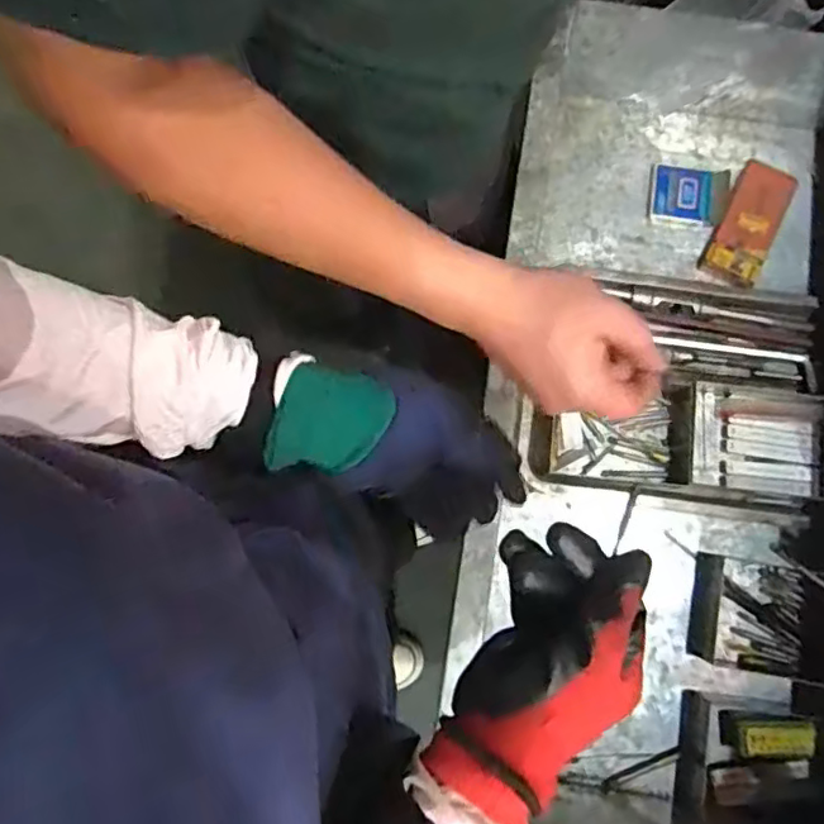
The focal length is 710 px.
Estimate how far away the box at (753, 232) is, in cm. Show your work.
Opposite edges: (774, 166), (723, 280)
Physical size ≈ 14.4 cm
Apparent size = √((774 − 723)² + (280 − 166)²) = 125 px
Distance = focal length × physical size ÷ apparent size = 710 × 14.4 ÷ 125 = 81.8 cm
